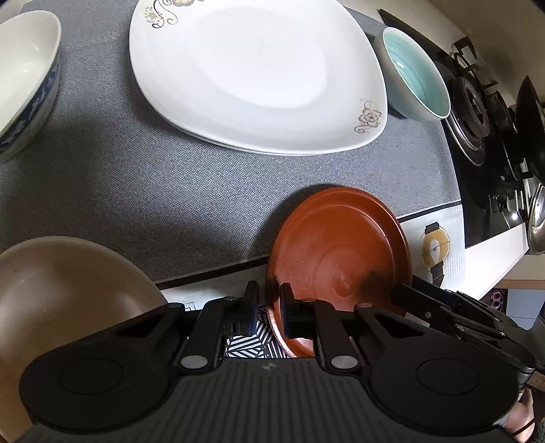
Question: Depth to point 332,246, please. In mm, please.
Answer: 176 millimeters.

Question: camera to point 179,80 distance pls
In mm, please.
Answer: 138 millimeters.

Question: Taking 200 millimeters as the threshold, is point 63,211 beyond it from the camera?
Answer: Nope.

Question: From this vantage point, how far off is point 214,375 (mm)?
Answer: 54 millimeters.

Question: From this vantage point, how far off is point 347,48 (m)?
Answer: 0.178 meters.

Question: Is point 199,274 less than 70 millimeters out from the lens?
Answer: Nope.

